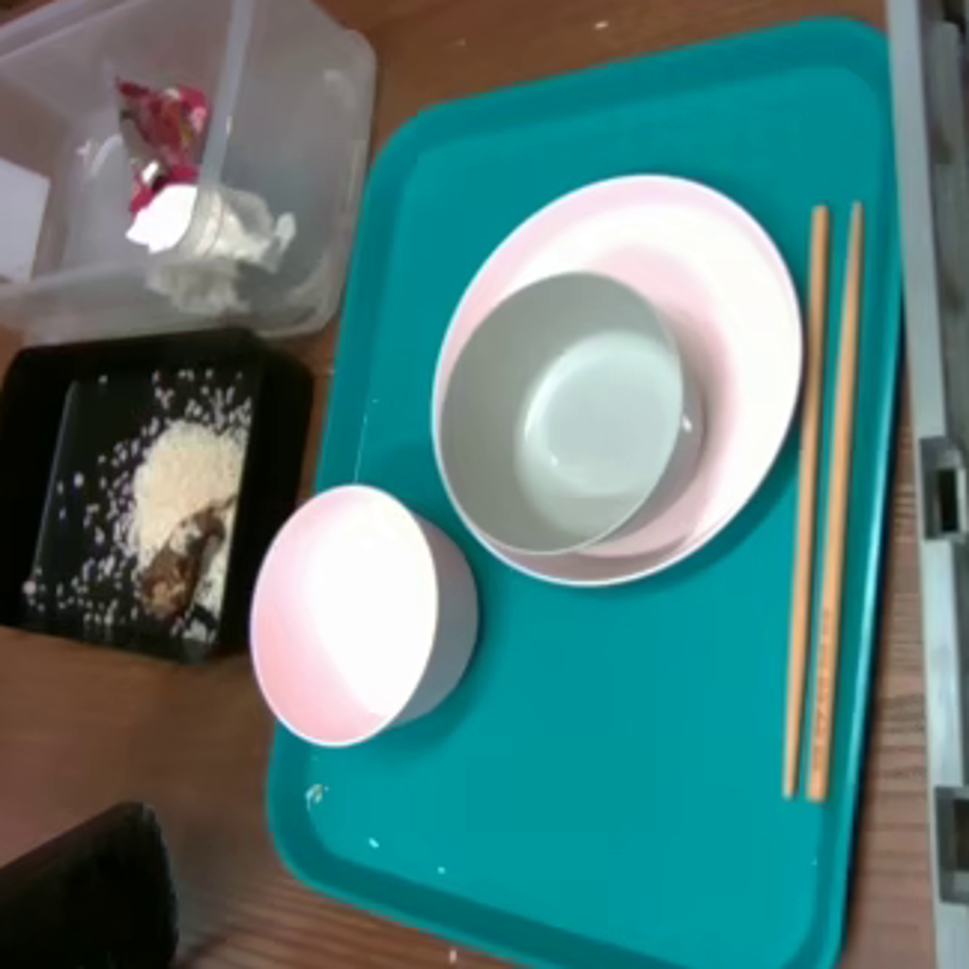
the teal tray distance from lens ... 0.420 m
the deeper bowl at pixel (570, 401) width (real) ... 0.115 m
